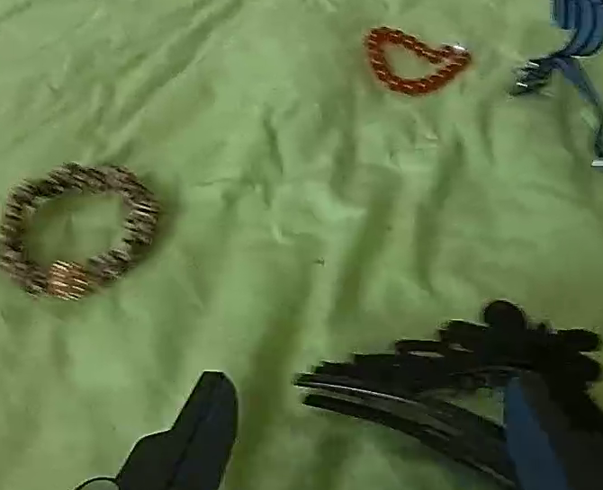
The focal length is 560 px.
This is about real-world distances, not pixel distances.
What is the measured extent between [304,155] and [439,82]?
0.096m

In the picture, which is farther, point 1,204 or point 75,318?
point 1,204

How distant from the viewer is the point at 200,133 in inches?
9.20

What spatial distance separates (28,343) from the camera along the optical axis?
0.545 feet

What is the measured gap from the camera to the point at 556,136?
0.246 metres

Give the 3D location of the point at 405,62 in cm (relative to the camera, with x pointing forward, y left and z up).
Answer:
(28.2, -5.4, 9.8)

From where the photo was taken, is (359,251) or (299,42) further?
(299,42)

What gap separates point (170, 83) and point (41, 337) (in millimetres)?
141

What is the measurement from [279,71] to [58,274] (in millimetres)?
142

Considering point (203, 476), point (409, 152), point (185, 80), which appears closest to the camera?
point (203, 476)

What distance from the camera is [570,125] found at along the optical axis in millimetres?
253

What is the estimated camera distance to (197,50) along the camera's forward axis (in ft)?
0.898

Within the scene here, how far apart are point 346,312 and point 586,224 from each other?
0.109 m

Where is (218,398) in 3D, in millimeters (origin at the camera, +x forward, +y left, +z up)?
(102, 16, -29)

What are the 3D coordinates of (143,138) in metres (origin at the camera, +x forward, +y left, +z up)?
(0.231, 0.069, 0.045)

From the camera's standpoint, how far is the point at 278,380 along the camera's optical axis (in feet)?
0.530

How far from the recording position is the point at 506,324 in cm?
16.5

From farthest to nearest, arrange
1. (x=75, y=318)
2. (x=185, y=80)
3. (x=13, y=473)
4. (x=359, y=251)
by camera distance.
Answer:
1. (x=185, y=80)
2. (x=359, y=251)
3. (x=75, y=318)
4. (x=13, y=473)

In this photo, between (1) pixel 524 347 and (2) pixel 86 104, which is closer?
(1) pixel 524 347

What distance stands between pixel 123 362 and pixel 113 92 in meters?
0.143

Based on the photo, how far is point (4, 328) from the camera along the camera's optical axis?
0.555ft

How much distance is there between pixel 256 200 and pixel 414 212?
61mm

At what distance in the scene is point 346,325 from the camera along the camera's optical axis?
17.5 centimetres
